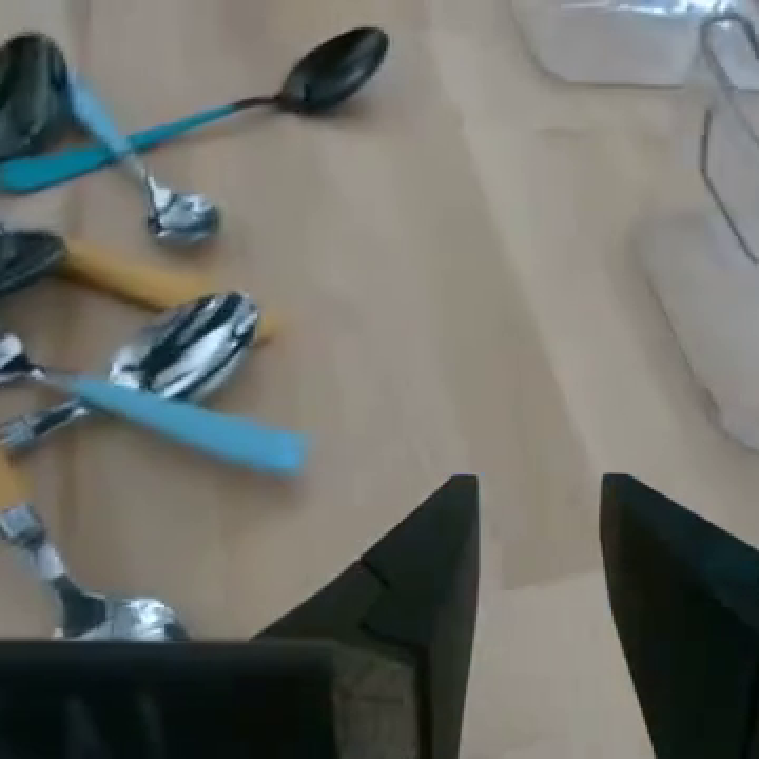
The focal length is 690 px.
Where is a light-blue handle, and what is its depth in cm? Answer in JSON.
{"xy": [268, 450], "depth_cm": 23.4}
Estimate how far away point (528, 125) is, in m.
0.387
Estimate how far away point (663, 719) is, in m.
0.081
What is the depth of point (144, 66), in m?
0.355
